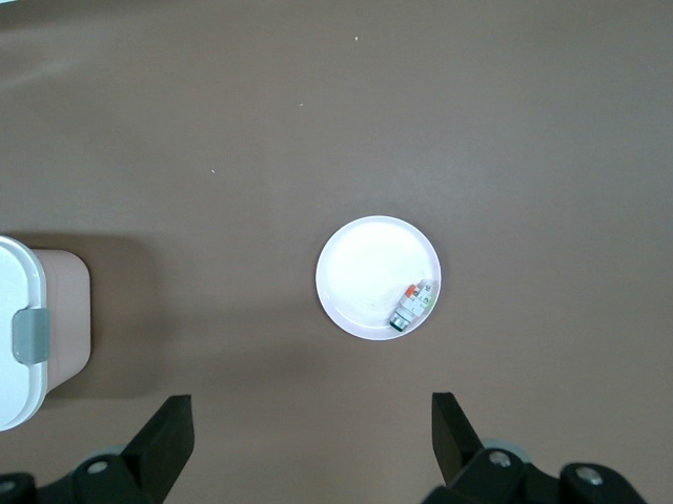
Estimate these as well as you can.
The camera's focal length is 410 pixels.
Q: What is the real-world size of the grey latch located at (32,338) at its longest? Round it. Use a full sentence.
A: Based on the photo, the length of the grey latch located at (32,338) is estimated at 0.06 metres.
